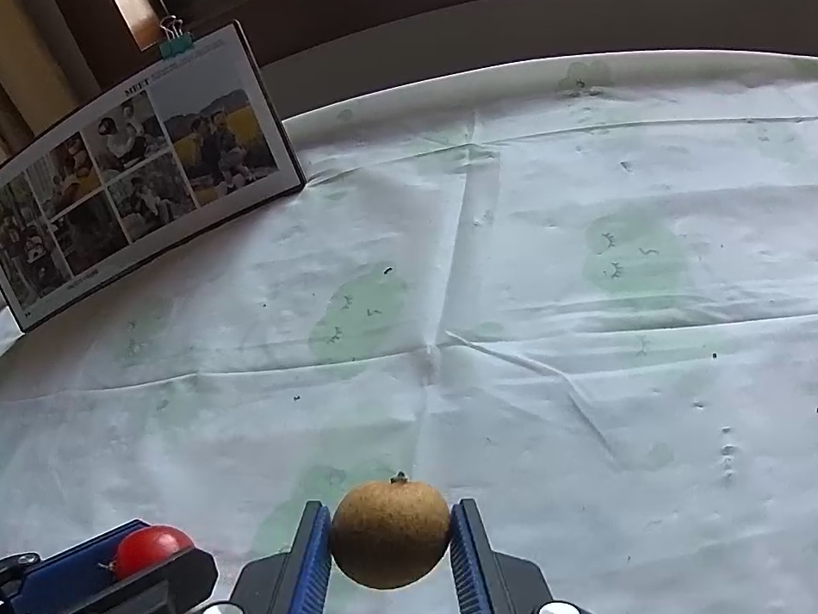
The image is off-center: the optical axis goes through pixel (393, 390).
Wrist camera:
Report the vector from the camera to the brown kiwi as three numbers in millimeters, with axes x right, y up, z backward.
(-1, -34, -111)

